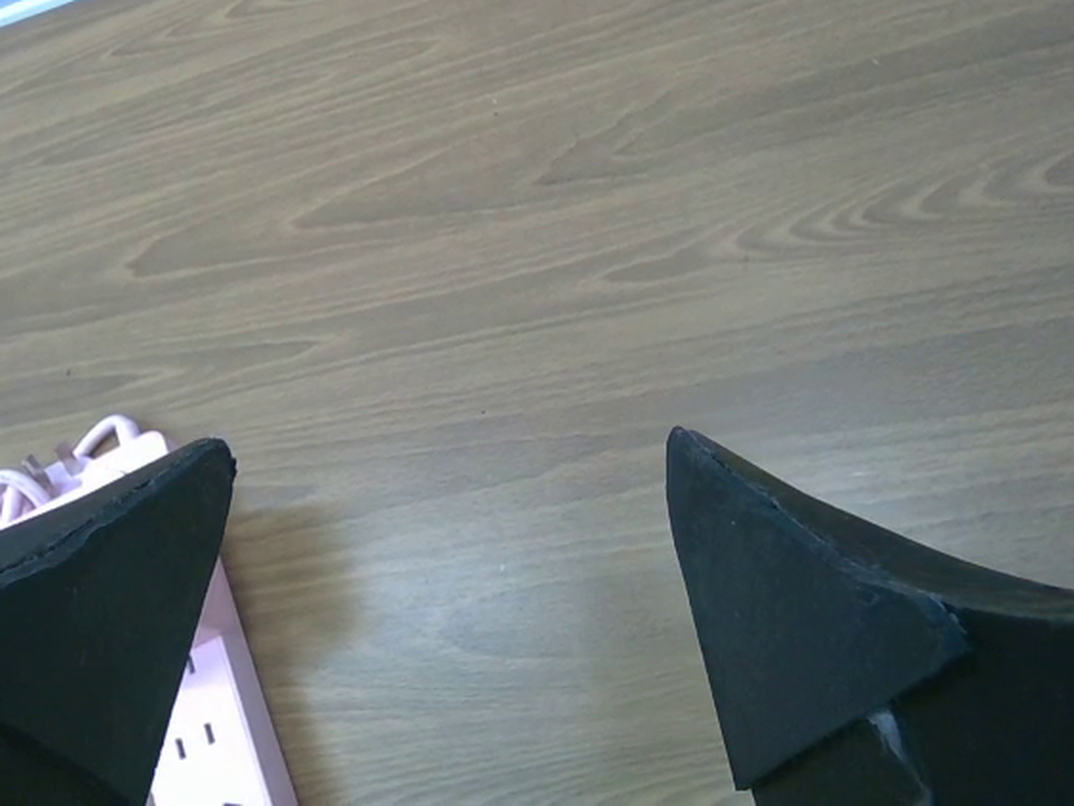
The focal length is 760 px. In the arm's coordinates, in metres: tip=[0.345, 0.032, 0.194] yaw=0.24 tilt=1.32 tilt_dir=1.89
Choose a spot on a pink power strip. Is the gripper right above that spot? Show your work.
Pink power strip: pixel (221, 759)
Where the gripper would land: (596, 573)
Gap right in the picture ≈ -0.144 m
Gap up in the picture ≈ -0.066 m
Picture right, in the arm's axes = (cos(yaw), sin(yaw)) = (cos(0.24), sin(0.24)) = (0.971, 0.238)
Picture up, in the arm's axes = (-sin(yaw), cos(yaw)) = (-0.238, 0.971)
Move = gap right × picture right + gap up × picture up = -0.144 × (0.971, 0.238) + (-0.066) × (-0.238, 0.971) = (-0.124, -0.098) m
Target = tip + move = (0.345, 0.032) + (-0.124, -0.098) = (0.221, -0.066) m
Distance to move = √((-0.124)² + (-0.098)²) = 0.158 m
Lined up (within 0.02 m)? 0.158 ≥ 0.02, so no
